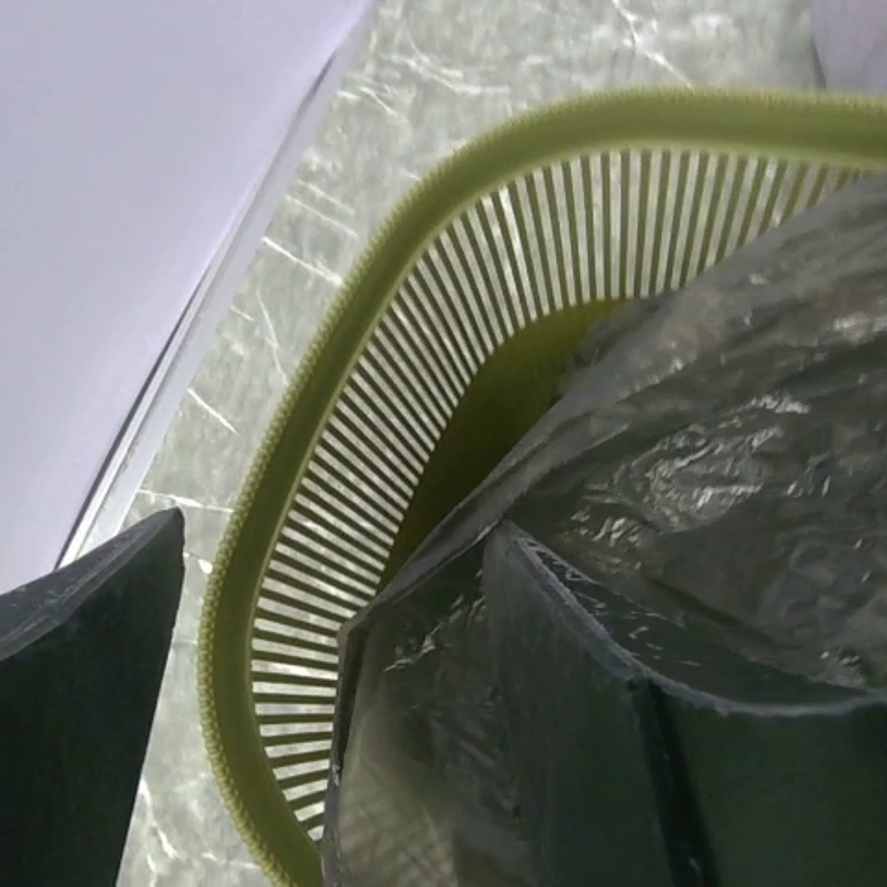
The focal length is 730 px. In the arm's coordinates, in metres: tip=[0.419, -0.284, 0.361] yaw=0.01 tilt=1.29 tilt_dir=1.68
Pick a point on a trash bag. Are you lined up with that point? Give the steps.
Trash bag: pixel (662, 664)
Going straight down, the gripper lands at: (542, 677)
Gap right in the image ~ 0.058 m
Gap up in the image ~ -0.032 m
Image right, in the arm's axes = (cos(yaw), sin(yaw)) = (cos(0.01), sin(0.01)) = (1.000, 0.010)
Image up, in the arm's axes = (-sin(yaw), cos(yaw)) = (-0.010, 1.000)
Move = gap right * image right + gap up * image up = 0.058 * (1.000, 0.010) + (-0.032) * (-0.010, 1.000) = (0.058, -0.031) m
New position = tip + move = (0.419, -0.284) + (0.058, -0.031) = (0.477, -0.315) m
Length of the move = sqrt(0.058**2 + (-0.031)**2) = 0.066 m
Lined up (within 0.02 m)? 0.066 >= 0.02, so no
